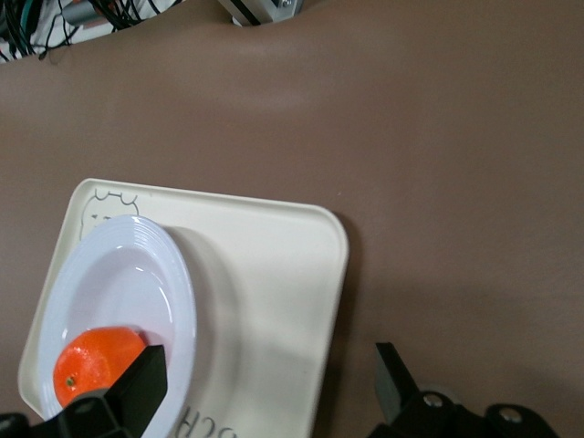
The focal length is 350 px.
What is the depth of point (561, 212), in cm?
19.4
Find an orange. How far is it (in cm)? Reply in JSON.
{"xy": [98, 356], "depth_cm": 27.6}
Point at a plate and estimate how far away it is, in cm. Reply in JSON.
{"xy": [124, 276], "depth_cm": 36.9}
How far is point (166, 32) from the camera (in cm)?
43.6
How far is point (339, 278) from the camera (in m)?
0.244
